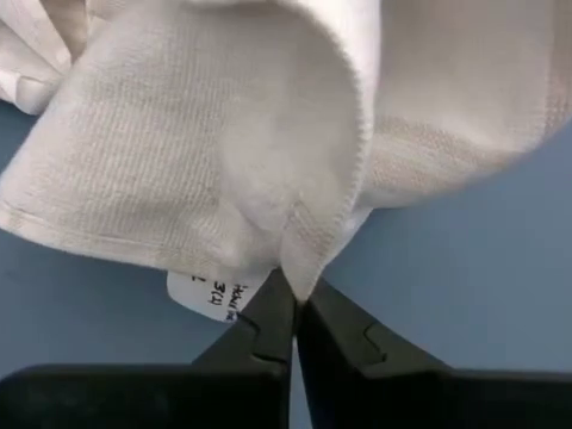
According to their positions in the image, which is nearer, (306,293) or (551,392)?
(551,392)

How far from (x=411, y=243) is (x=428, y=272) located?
16 mm

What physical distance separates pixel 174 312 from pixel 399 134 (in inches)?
4.52

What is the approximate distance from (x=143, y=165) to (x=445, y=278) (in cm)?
15.1

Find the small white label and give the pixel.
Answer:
(217, 296)

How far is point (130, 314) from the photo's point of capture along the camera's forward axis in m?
0.159

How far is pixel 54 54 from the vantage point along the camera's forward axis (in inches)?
6.48

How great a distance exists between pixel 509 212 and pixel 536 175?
0.034 meters

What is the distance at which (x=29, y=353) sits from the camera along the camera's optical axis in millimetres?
146

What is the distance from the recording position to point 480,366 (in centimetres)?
17.7

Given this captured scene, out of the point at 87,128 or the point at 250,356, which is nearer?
the point at 250,356

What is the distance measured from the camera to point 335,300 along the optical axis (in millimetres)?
84

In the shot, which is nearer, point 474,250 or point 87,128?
point 87,128

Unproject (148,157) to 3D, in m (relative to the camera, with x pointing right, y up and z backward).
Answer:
(-0.041, 0.017, -0.111)

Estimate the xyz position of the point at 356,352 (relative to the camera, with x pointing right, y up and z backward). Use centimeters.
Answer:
(1.1, -2.2, -6.3)

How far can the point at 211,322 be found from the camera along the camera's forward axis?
164mm

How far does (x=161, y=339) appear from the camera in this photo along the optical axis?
0.517ft

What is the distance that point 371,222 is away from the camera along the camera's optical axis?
0.197 meters
